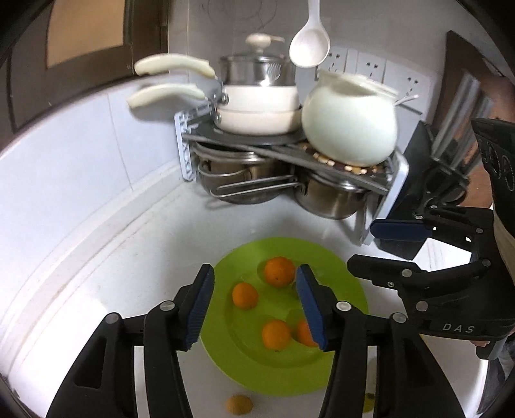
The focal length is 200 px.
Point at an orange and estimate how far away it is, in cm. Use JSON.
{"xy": [279, 270], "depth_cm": 23.8}
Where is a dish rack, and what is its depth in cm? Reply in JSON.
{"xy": [383, 186], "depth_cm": 23.5}
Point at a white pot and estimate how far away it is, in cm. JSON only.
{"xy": [349, 121], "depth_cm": 20.4}
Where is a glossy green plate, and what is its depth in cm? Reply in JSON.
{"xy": [299, 369], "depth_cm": 17.0}
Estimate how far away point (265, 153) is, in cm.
29.1
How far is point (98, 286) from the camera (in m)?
0.232
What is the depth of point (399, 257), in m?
0.298
